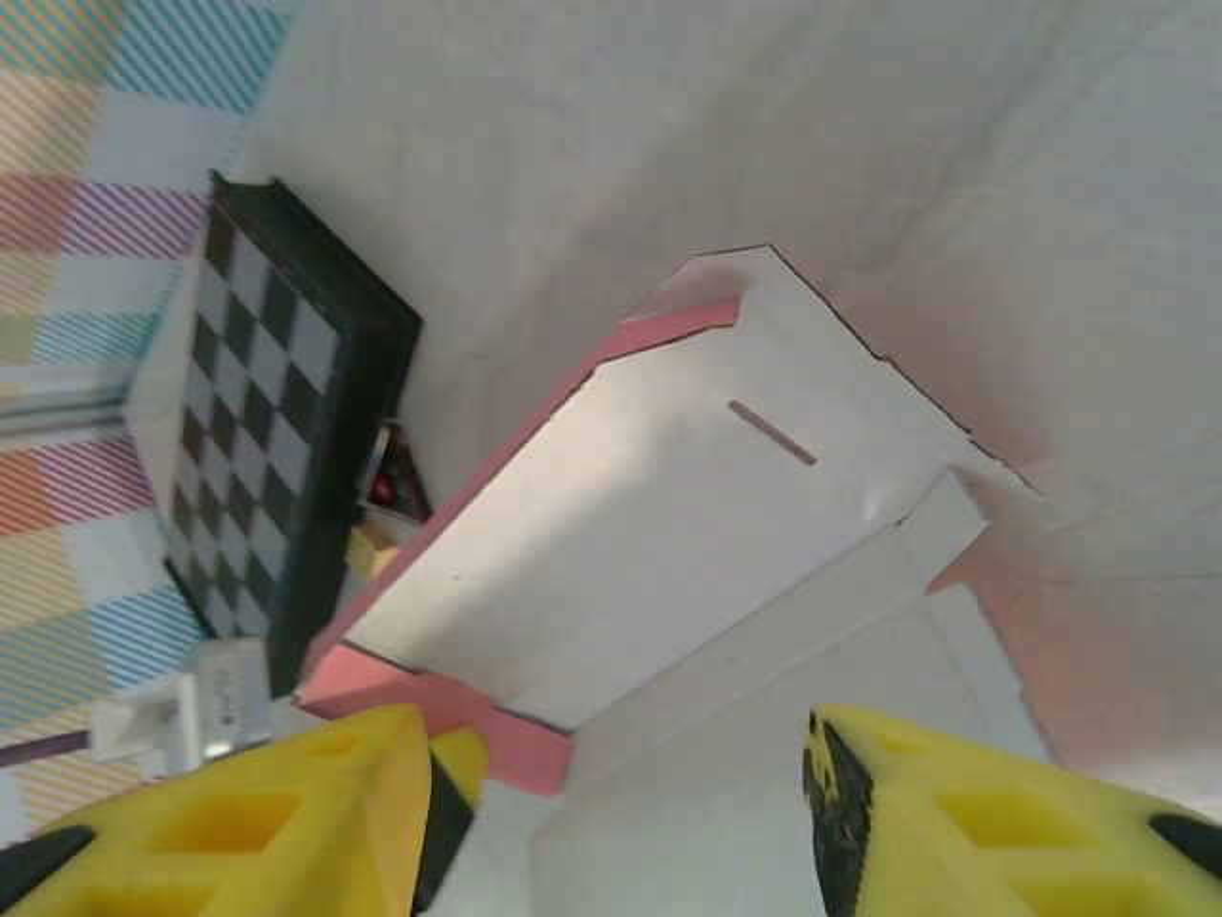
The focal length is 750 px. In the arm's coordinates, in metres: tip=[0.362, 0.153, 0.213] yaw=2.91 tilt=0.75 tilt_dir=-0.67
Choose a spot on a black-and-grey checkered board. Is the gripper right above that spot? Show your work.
Black-and-grey checkered board: pixel (264, 348)
Where the gripper would land: (1003, 489)
Gap right in the image ≈ -0.407 m
Gap up in the image ≈ 0.047 m
Image right, in the arm's axes = (cos(yaw), sin(yaw)) = (cos(2.91), sin(2.91)) = (-0.973, 0.230)
Image up, in the arm's axes = (-sin(yaw), cos(yaw)) = (-0.230, -0.973)
Move = gap right × image right + gap up × image up = -0.407 × (-0.973, 0.230) + 0.047 × (-0.230, -0.973) = (0.385, -0.139) m
Goal = tip + move = (0.362, 0.153) + (0.385, -0.139) = (0.747, 0.014) m
Length of the move = √(0.385² + (-0.139)²) = 0.409 m
Lined up (within 0.02 m)? 0.409 ≥ 0.02, so no
